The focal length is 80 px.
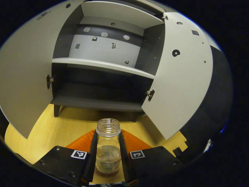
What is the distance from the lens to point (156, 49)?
366mm

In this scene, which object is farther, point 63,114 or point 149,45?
point 149,45

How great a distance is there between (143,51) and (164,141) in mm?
651

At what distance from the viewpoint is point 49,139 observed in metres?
0.179

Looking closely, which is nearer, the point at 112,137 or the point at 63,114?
the point at 112,137

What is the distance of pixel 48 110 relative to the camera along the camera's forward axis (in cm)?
30.5

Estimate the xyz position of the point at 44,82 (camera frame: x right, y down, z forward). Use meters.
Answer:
(-0.258, -0.046, 0.176)

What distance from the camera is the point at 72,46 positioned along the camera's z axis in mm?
378

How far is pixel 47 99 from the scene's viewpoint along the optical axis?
20.4cm

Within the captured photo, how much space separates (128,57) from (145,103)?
1.251ft

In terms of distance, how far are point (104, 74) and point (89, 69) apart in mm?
107

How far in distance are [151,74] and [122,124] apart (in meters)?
0.337

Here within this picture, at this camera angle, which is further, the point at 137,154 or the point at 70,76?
the point at 70,76

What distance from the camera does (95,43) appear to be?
0.427 metres

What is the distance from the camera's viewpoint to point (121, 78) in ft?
1.891

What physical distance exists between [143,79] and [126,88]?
191mm

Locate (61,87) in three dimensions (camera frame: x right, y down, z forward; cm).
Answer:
(-33.4, -3.6, 34.9)

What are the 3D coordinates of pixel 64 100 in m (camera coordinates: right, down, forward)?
(-0.247, 0.035, 0.276)

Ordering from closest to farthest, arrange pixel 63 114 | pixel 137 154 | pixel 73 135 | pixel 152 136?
pixel 137 154 → pixel 73 135 → pixel 63 114 → pixel 152 136

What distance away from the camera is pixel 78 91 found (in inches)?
14.95

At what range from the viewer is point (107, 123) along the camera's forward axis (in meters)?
0.134

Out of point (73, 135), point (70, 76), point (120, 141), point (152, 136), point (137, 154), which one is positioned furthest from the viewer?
point (70, 76)

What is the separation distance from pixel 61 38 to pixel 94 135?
0.435 metres
